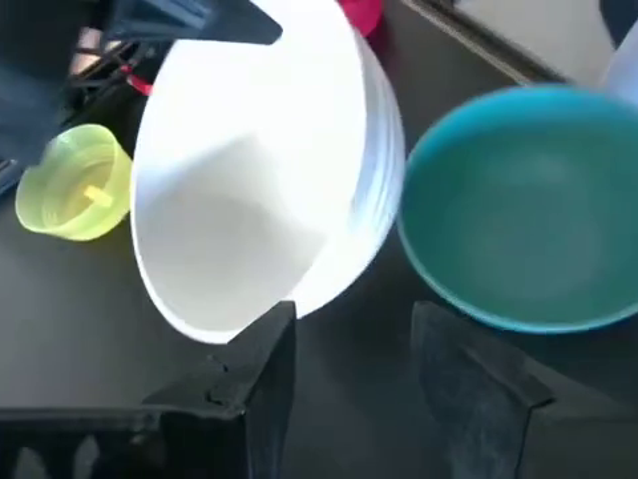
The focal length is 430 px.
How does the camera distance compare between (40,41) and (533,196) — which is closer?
(40,41)

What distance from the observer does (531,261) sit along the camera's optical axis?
0.27m

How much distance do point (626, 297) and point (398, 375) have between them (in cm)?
13.6

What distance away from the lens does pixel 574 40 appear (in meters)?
1.29

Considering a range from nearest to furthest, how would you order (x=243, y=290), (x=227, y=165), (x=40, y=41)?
(x=40, y=41) < (x=243, y=290) < (x=227, y=165)

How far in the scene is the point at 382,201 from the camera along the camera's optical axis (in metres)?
0.16

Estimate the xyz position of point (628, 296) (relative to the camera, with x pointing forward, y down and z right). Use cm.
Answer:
(20.4, 2.7, 14.7)

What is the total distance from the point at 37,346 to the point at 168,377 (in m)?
0.15

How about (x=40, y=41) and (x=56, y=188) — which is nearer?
(x=40, y=41)

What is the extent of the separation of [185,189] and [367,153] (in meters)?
0.14

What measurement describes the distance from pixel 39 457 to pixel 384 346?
0.27m

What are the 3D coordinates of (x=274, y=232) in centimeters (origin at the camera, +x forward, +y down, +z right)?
(22.6, -0.4, -2.3)

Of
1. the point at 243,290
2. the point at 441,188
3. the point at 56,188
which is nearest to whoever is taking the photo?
the point at 243,290

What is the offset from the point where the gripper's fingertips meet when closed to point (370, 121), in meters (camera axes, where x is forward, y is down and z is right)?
(0.037, -0.060, 0.008)

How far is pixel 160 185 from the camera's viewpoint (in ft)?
0.79

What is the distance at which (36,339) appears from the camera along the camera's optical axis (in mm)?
391

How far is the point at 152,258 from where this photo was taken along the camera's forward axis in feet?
0.74

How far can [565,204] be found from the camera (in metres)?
0.27

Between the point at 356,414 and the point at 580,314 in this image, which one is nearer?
the point at 580,314

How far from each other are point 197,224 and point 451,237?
0.16 metres

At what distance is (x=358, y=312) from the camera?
0.31 metres

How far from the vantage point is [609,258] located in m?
0.24

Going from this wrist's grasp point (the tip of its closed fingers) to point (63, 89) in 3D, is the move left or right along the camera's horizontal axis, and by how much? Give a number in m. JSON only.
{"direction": "left", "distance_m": 0.080}

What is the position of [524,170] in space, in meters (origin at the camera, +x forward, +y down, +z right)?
(0.288, -0.046, 0.137)

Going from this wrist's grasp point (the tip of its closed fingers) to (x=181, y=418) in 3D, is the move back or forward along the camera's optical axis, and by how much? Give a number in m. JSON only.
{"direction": "back", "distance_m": 0.071}

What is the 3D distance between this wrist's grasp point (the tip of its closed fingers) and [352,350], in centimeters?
19.6

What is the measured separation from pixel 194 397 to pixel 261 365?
0.043 ft
